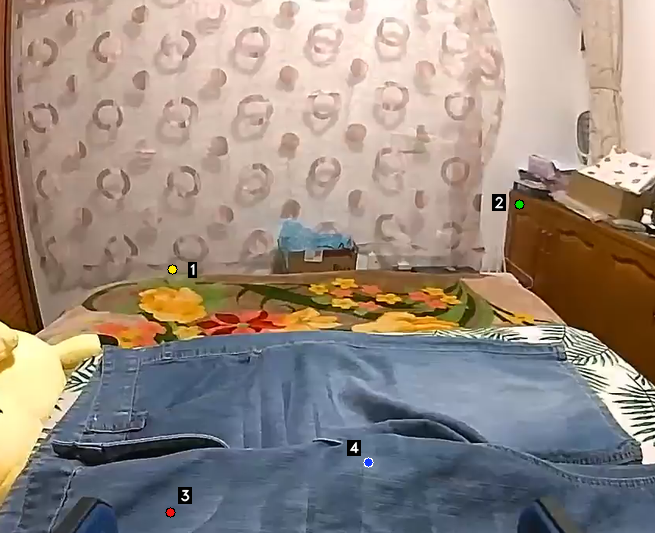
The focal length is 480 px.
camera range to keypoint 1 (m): 2.1
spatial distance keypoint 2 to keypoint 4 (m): 2.2
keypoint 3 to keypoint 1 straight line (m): 2.0
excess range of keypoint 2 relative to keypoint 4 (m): 2.0
